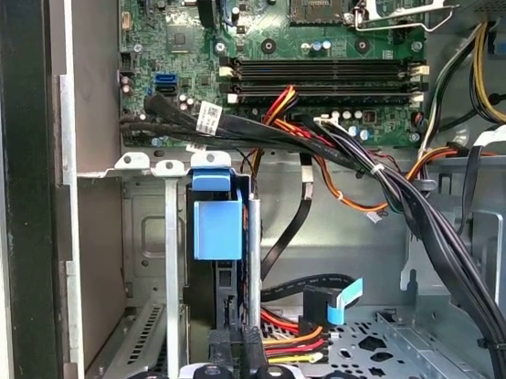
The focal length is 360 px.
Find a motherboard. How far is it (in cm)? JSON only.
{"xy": [225, 39], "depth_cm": 28.9}
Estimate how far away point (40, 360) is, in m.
0.15
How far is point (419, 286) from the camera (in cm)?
25.9
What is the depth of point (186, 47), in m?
0.29
